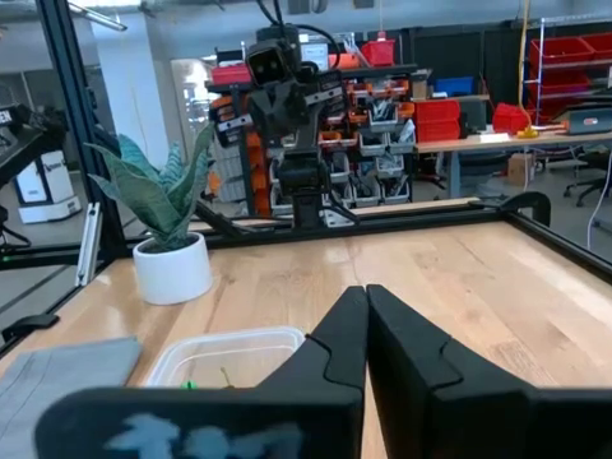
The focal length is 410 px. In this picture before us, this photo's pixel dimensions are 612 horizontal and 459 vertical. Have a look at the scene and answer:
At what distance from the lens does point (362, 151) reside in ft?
7.151

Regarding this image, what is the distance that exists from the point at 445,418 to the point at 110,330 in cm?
53.5

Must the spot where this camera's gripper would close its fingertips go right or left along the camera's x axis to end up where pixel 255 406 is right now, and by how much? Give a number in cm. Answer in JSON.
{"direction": "left", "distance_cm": 1.9}

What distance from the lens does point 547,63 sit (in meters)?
3.404

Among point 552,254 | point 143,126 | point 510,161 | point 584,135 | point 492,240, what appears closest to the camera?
point 552,254

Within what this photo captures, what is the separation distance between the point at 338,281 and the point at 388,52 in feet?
6.452

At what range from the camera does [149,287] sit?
0.561 meters

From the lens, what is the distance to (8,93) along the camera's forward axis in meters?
4.275

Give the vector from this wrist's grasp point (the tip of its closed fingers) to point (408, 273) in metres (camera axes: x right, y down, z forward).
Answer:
(0.130, 0.043, 0.469)

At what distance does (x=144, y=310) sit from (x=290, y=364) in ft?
1.772

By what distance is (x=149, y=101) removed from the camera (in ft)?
15.205

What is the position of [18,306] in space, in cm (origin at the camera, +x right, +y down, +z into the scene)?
(-183.3, 49.3, 269.2)

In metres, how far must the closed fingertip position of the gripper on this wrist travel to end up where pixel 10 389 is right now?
0.427

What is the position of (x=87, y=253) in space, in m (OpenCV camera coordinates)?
(-0.361, 0.039, 0.695)

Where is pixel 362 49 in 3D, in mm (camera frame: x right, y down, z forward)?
(310, -979, 2224)

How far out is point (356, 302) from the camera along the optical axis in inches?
3.61

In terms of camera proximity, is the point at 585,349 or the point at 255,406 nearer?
the point at 255,406

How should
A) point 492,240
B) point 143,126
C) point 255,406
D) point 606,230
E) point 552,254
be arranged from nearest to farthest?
point 255,406 < point 552,254 < point 492,240 < point 606,230 < point 143,126

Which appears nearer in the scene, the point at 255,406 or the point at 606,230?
the point at 255,406

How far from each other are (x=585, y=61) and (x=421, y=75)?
209.0cm

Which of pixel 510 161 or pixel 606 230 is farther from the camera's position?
pixel 510 161

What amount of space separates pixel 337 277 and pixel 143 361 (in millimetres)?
273

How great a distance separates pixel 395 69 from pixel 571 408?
2314 mm

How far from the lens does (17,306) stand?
269.6cm

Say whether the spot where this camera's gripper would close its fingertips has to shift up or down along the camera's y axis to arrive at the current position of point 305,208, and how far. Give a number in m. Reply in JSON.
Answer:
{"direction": "up", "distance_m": 0.057}

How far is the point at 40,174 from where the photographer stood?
3818mm

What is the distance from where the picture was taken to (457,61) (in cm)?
353.3
